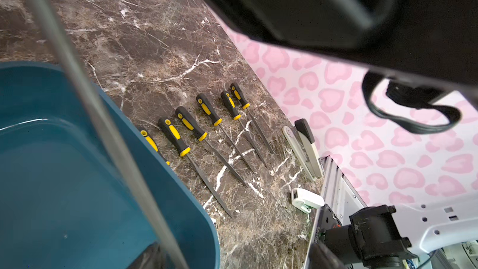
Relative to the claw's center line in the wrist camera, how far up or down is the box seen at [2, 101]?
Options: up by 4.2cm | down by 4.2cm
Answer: up by 4.2cm
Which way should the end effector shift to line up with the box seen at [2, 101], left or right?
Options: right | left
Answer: left
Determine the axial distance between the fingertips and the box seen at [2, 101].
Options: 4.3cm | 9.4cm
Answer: 9.4cm
